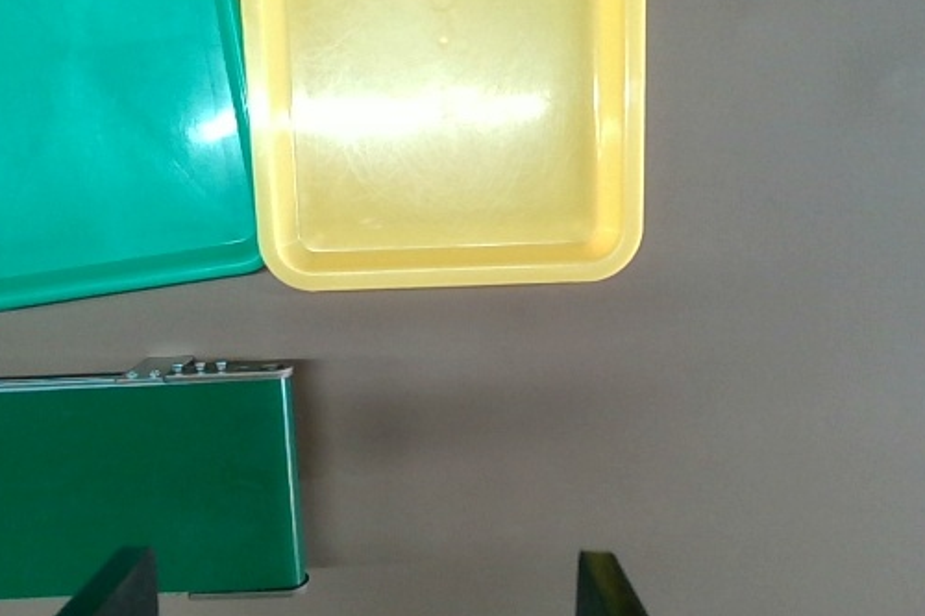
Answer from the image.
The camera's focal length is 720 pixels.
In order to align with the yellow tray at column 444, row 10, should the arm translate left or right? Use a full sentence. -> To line up with the yellow tray at column 444, row 10, the gripper must shift right.
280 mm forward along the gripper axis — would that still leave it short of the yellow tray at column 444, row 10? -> yes
